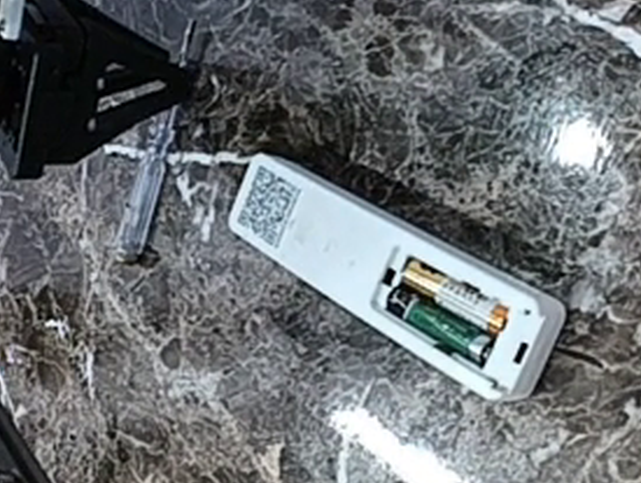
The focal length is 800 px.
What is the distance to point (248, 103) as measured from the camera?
1.224 ft

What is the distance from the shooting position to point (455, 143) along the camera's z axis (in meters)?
0.286

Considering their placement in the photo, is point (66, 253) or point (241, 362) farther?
point (66, 253)

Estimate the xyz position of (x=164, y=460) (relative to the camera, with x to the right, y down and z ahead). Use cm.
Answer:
(-7.6, 10.8, 37.9)

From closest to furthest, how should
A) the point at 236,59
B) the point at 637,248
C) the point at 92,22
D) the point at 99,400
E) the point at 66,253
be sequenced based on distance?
1. the point at 637,248
2. the point at 92,22
3. the point at 236,59
4. the point at 99,400
5. the point at 66,253

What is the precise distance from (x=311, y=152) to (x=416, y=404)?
117 mm

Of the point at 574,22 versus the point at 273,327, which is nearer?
the point at 574,22

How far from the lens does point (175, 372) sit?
0.381 m

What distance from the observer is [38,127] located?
0.325m

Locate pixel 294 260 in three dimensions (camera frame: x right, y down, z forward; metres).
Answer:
(-0.010, 0.007, 0.305)

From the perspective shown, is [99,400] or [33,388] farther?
[33,388]

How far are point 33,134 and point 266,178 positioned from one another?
0.103m

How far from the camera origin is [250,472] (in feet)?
1.104

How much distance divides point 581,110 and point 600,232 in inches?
1.64

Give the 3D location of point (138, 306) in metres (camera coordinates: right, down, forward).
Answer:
(-0.095, 0.035, 0.411)

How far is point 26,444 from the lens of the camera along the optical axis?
479 mm

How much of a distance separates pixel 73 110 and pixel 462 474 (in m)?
0.221

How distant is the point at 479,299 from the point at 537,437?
5.0cm

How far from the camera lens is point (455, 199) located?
283 millimetres

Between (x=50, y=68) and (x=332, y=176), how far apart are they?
12.6 centimetres

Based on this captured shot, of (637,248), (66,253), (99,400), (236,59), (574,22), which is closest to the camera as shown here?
(637,248)

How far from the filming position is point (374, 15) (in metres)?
0.324

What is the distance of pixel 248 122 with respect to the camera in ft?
1.218
